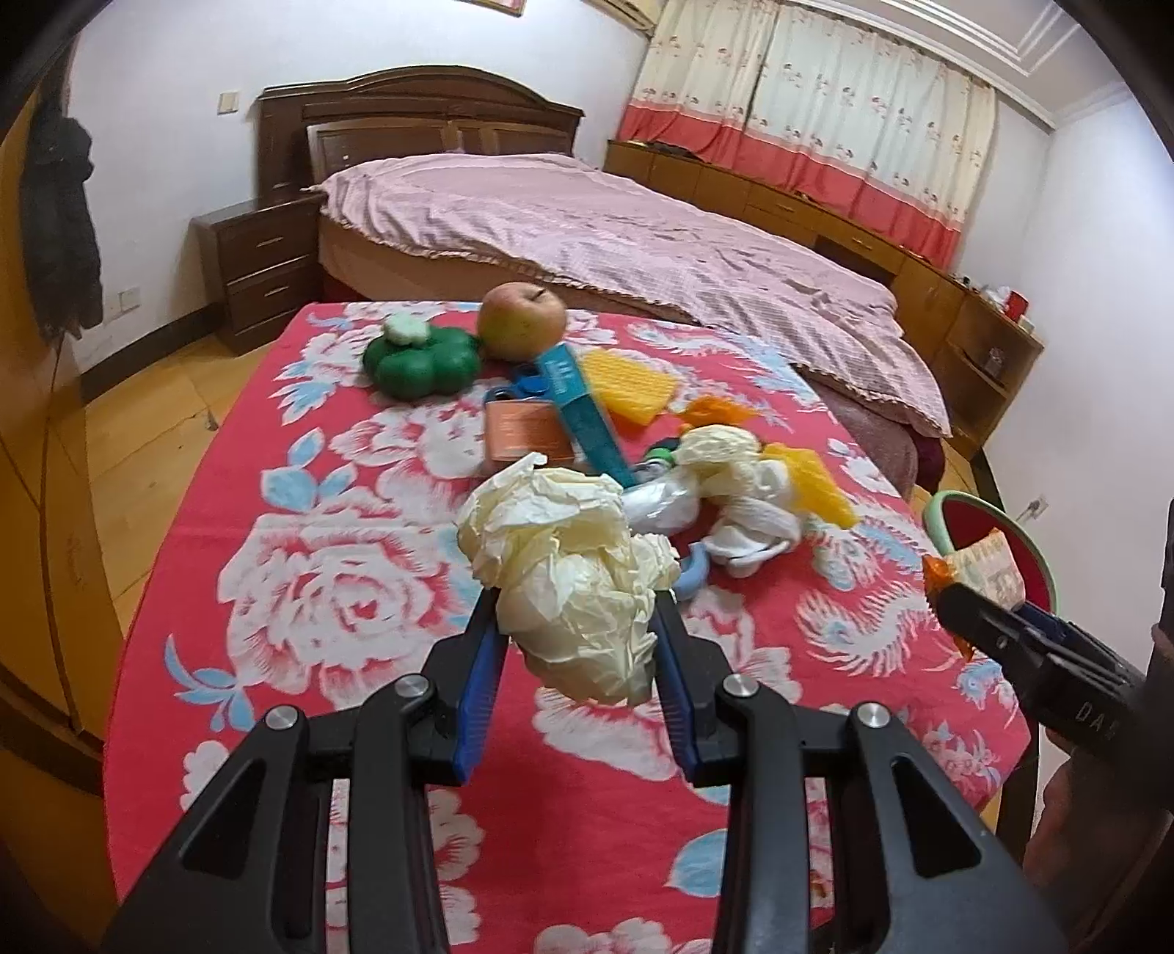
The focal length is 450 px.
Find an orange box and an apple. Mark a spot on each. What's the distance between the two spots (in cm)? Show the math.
Orange box: at (522, 434), depth ≈ 23.3 cm
Apple: at (522, 320), depth ≈ 32.6 cm
Gap across the image ≈ 10.0 cm
Depth gap = 32.6 − 23.3 = 9.3 cm
Distance = √(gap across the image² + depth gap²) = √(10.0² + 9.3²) = 13.7 cm
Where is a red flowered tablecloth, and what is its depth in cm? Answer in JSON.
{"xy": [329, 588], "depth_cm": 19.3}
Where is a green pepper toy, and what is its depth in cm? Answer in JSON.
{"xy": [421, 357], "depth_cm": 30.2}
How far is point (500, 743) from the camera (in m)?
0.16
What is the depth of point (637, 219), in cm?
137.7
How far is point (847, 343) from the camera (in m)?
0.74
